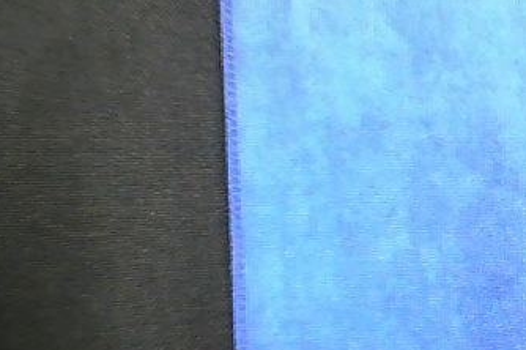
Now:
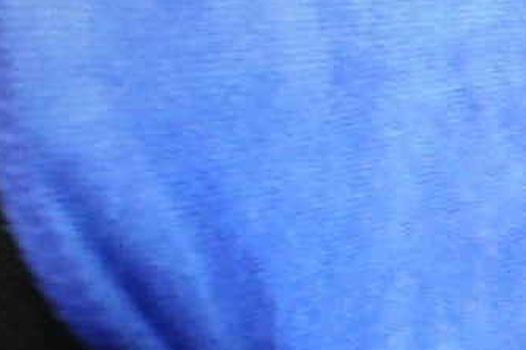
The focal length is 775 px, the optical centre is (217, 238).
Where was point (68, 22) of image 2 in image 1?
[256, 92]
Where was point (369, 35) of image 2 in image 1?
[376, 108]
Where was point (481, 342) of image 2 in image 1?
[450, 254]
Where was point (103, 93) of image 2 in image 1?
[266, 115]
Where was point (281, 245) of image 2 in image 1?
[336, 181]
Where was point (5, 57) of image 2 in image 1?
[236, 101]
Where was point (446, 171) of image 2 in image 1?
[421, 168]
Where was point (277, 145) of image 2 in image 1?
[334, 143]
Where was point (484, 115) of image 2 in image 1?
[441, 148]
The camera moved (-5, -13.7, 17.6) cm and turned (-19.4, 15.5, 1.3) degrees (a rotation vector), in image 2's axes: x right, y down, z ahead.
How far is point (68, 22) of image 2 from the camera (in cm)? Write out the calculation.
In image 1: (256, 92)
Lens distortion: small
Corrected for the turn = (256, 92) rotated by (19.4, -15.5, -1.3) degrees = (25, -219)
Parallax in y = -219 − 22 = -241 px
Pixels from centre = -219 − 238 = -457 px
Depth = (focal length × move down − pixels from centre × move ahead) ÷ parallax = (775 × (-13.7) − (-457) × 17.6) ÷ (-241) = (-10617.5 − (-8043.2)) ÷ (-241) = -2574.3 ÷ (-241) = 10.7 cm
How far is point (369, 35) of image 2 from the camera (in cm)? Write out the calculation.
In image 1: (376, 108)
Lens distortion: small
Corrected for the turn = (376, 108) rotated by (19.4, -15.5, -1.3) degrees = (162, -188)
Parallax in y = -188 − 35 = -223 px
Pixels from centre = -188 − 238 = -426 px
Depth = (focal length × move down − pixels from centre × move ahead) ÷ parallax = (775 × (-13.7) − (-426) × 17.6) ÷ (-223) = (-10617.5 − (-7497.6)) ÷ (-223) = -3119.9 ÷ (-223) = 14.0 cm
